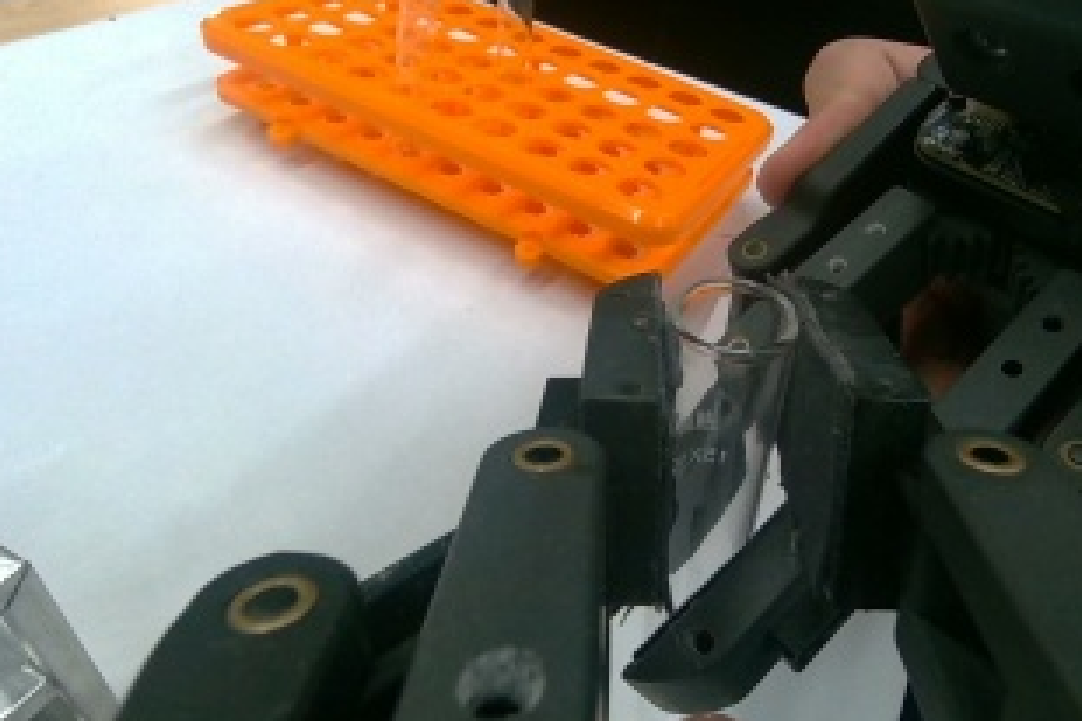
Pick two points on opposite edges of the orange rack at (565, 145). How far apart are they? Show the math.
Real span ≈ 24.8 cm
Opposite edges: (206, 18), (719, 215)
Span in pixels = √((719 - 206)² + (215 - 18)²) = 550 px
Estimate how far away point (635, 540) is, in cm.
8.4
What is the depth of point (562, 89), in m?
0.343
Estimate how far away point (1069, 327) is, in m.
0.112
